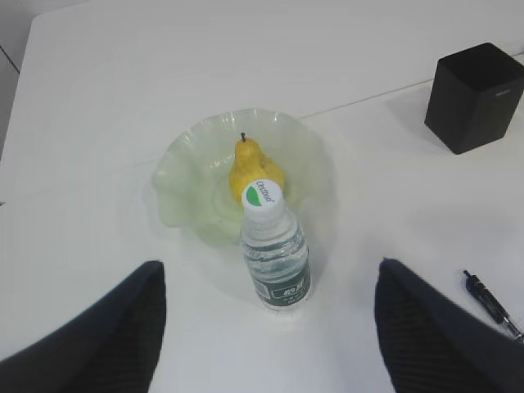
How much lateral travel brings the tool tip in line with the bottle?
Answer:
right: 0.6 cm
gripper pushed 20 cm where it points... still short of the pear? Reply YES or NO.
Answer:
YES
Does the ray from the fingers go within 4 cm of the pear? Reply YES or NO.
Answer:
NO
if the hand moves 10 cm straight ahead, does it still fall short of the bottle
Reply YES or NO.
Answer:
YES
